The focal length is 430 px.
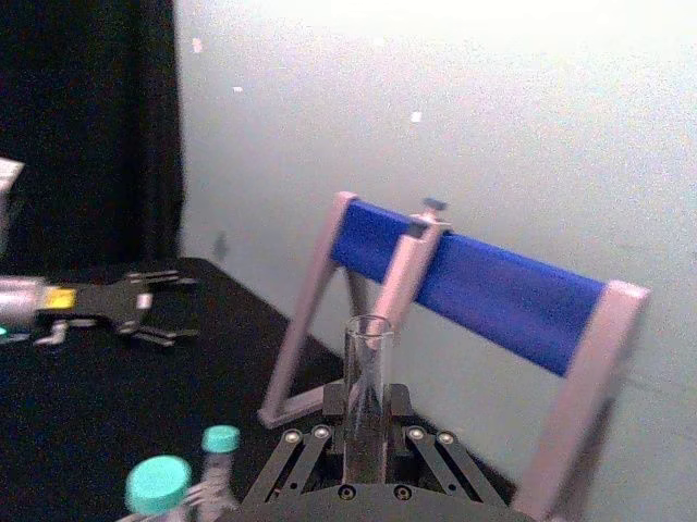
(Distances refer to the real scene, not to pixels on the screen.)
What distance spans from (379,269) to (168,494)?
0.246 metres

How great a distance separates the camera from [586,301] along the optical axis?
0.280m

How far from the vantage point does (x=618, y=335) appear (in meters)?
0.261

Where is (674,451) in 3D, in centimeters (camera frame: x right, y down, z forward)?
(26.9, 15.6, 34.8)

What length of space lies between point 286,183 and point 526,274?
48.5cm

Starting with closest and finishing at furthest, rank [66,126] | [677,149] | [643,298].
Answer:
[643,298], [677,149], [66,126]

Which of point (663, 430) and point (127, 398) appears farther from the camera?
point (127, 398)

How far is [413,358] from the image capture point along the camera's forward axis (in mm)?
552

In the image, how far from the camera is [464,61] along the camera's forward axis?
44.9 cm

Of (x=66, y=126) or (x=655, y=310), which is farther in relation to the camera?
(x=66, y=126)

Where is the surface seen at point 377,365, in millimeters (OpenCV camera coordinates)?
(10, 34, 139)

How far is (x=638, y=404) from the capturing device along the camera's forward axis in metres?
0.363

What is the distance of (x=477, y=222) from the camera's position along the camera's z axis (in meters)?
0.462

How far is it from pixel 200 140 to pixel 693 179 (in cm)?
86.2

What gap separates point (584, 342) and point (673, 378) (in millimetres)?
140

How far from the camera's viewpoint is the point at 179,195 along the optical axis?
102.4 cm

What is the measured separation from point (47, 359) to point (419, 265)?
19.75 inches

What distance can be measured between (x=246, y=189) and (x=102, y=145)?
0.391 metres

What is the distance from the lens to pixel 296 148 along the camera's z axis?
68.2cm

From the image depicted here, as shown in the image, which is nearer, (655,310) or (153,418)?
(655,310)

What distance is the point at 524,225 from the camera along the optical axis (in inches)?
16.67

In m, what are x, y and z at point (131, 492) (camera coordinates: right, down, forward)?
(-0.127, 0.137, 0.252)

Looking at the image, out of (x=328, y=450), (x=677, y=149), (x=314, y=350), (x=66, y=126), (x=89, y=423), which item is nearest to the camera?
(x=328, y=450)
